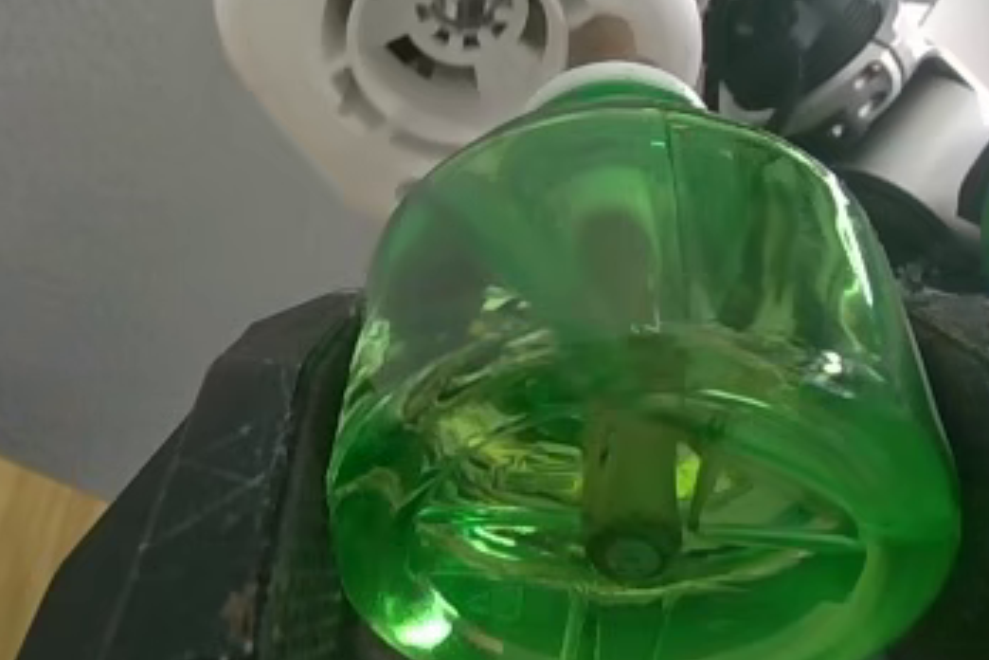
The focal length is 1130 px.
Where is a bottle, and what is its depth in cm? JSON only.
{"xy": [626, 399], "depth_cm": 7.1}
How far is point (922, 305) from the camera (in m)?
0.09
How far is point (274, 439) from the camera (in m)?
0.07
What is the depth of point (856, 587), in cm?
7.8
